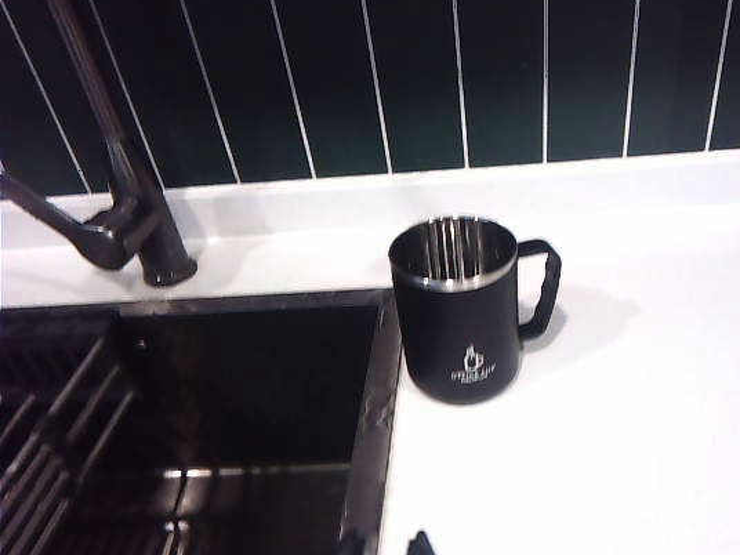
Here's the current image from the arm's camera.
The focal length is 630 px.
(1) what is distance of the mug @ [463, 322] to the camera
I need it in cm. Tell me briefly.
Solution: The camera sees the mug @ [463, 322] at a depth of 39.3cm.
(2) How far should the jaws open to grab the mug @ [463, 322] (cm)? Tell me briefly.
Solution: The real-world width of the mug @ [463, 322] is close to 11.5cm.
